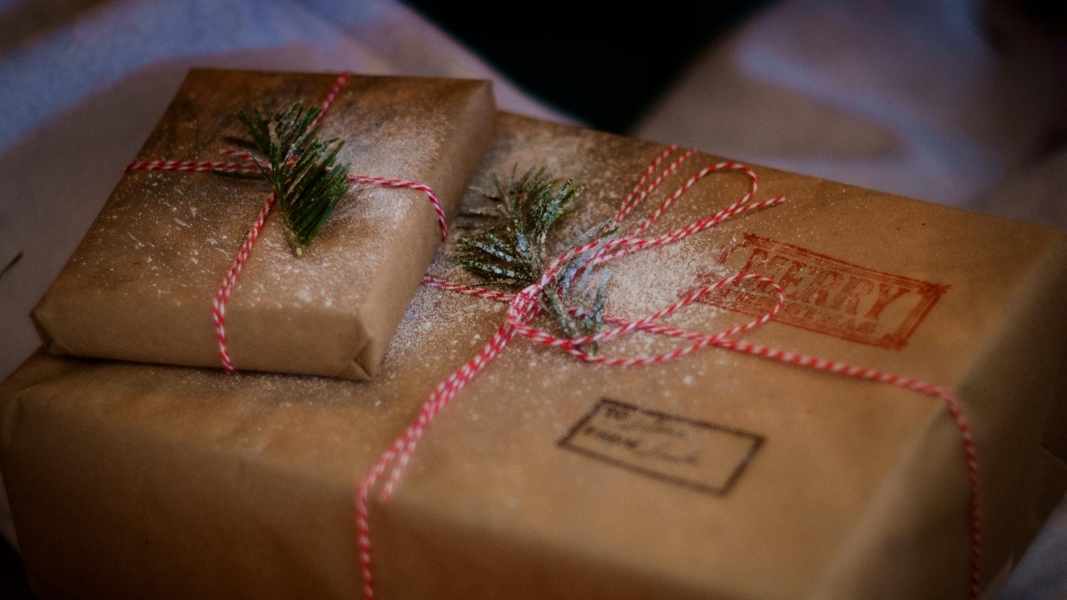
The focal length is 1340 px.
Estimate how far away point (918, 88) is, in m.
0.527
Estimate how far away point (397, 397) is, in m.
0.377
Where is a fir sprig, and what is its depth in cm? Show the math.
Pixel: (529, 245)
Opposite edges: (493, 175), (593, 350)
Size in the image = sqrt((593 - 493)**2 + (350 - 175)**2) = 202 px
Real size ~ 6.2 cm
Distance from the camera = focal length * real size / size in the image = 1340 * 6.2 / 202 = 41.1 cm
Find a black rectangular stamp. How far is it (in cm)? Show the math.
Pixel: (664, 445)
Opposite edges: (572, 428), (747, 463)
Size in the image = sqrt((747 - 572)**2 + (463 - 428)**2) = 178 px
Real size ~ 4.7 cm
Distance from the camera = focal length * real size / size in the image = 1340 * 4.7 / 178 = 35.4 cm
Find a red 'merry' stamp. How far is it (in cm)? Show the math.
Pixel: (824, 294)
Opposite edges: (698, 274), (924, 315)
Size in the image = sqrt((924 - 698)**2 + (315 - 274)**2) = 230 px
Real size ~ 6.5 cm
Distance from the camera = focal length * real size / size in the image = 1340 * 6.5 / 230 = 37.9 cm
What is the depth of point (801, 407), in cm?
35.2
